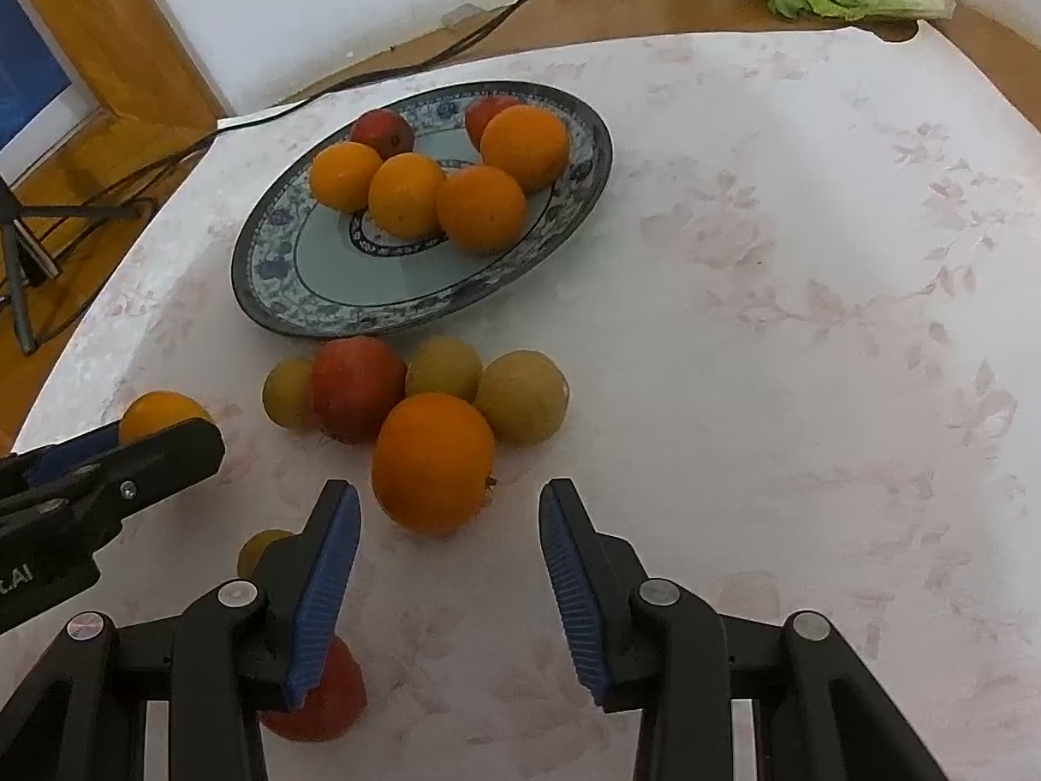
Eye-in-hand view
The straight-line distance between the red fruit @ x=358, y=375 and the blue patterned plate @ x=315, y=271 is 3.6 inches.
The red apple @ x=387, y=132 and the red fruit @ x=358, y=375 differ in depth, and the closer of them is the red fruit.
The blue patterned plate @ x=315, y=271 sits 8.8 inches from the camera.
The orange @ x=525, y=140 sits 7.3 inches from the camera.
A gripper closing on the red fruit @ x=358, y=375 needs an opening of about 1.1 inches.
